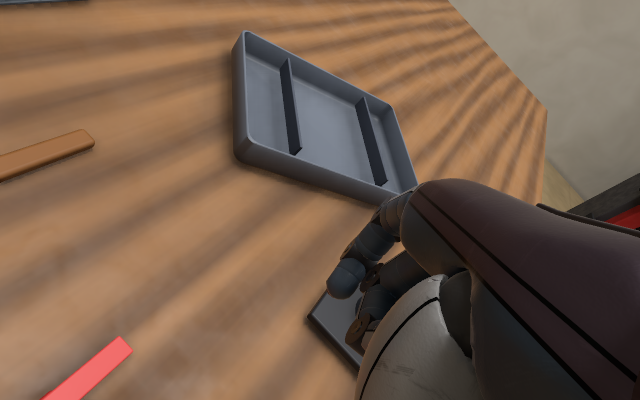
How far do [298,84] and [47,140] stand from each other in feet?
0.935

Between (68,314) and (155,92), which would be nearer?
(68,314)

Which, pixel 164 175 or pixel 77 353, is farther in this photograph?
pixel 164 175

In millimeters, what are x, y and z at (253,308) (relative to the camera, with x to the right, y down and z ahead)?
(-47, 76, 289)

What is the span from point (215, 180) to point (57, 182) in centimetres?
11.0

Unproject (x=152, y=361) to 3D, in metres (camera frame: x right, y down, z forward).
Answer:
(-0.095, 0.091, 0.232)

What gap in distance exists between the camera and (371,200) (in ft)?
1.415

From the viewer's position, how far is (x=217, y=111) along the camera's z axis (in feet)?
1.235

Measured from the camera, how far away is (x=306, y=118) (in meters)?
0.452

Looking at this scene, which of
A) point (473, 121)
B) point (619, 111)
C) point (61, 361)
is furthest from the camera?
point (619, 111)

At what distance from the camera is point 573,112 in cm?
368.1

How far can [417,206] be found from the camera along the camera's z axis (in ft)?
0.352

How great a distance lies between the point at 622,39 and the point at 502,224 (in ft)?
13.882

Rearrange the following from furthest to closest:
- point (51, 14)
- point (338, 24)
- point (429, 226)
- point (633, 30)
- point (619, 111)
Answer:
point (619, 111), point (633, 30), point (338, 24), point (51, 14), point (429, 226)

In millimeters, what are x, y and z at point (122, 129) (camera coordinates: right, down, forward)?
(-146, -52, 304)

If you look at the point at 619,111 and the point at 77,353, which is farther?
the point at 619,111

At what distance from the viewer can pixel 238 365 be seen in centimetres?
26.0

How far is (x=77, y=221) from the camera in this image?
248 mm

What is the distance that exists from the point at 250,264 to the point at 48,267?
0.418ft

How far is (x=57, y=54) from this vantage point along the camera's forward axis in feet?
1.001

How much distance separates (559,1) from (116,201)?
4102 mm

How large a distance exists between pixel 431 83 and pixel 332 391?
25.04 inches

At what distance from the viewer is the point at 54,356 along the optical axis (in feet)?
0.676
